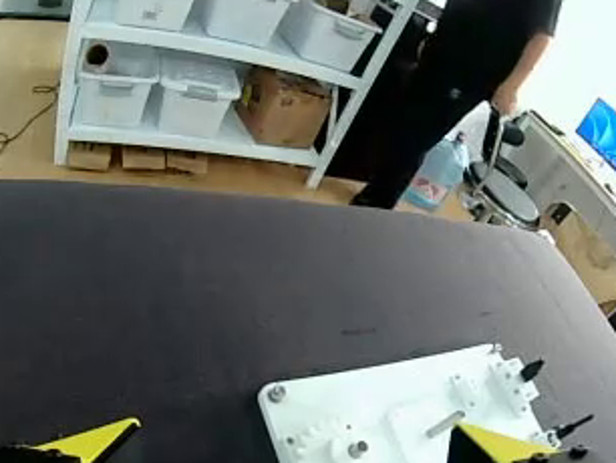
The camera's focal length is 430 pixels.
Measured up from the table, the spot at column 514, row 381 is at 25 mm.
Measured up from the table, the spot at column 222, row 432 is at 0 mm.
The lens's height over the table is 265 mm.
